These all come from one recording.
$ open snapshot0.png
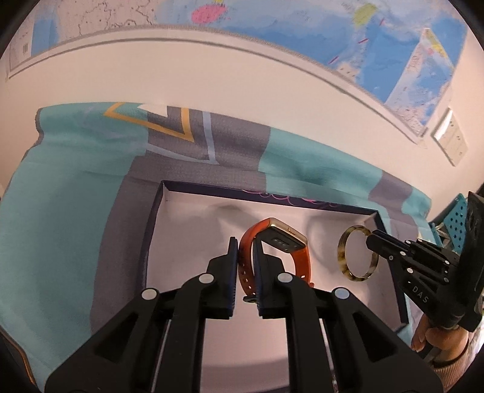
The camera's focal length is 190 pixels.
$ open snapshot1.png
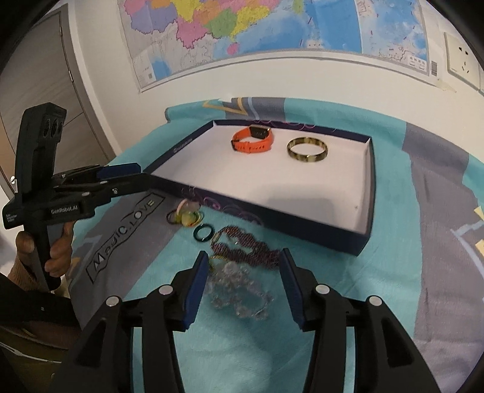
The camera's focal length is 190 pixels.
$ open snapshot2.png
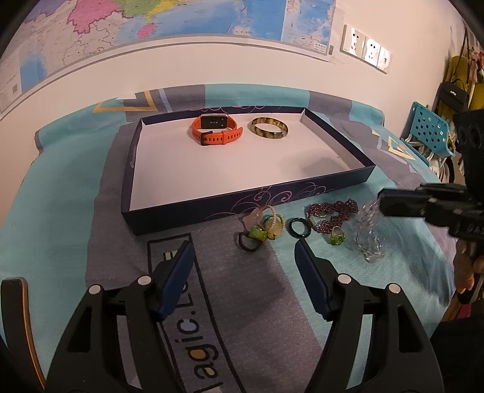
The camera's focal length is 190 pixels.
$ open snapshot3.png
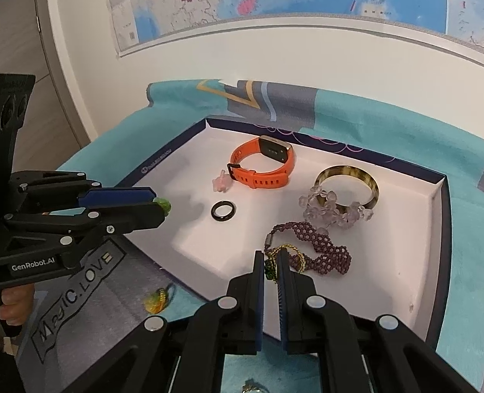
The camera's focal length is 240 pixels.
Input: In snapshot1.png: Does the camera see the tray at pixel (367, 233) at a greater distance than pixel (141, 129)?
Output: No
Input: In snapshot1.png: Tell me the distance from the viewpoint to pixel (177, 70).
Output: 420 millimetres
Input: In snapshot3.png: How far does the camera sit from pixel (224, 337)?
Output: 68 millimetres
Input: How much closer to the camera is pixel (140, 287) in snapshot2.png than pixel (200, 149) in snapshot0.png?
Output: 188 millimetres
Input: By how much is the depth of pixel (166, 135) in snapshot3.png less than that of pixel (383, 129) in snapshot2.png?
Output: 78 millimetres
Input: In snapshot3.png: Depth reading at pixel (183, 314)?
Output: 152 millimetres
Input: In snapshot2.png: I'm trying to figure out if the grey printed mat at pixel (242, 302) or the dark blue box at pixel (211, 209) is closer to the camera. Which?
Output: The grey printed mat
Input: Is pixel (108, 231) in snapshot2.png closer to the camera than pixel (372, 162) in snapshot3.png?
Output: Yes
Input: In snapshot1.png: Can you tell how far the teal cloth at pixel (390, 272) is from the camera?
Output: 115 millimetres
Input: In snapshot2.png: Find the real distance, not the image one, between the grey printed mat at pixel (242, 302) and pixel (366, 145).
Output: 367 millimetres
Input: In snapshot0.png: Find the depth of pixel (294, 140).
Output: 253 millimetres
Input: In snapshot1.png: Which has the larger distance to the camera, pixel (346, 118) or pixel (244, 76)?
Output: Pixel (244, 76)
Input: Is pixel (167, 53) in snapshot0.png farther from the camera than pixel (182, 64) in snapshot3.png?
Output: No
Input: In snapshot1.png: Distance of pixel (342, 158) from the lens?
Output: 230 millimetres
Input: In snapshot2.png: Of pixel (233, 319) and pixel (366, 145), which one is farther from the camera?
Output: Pixel (366, 145)
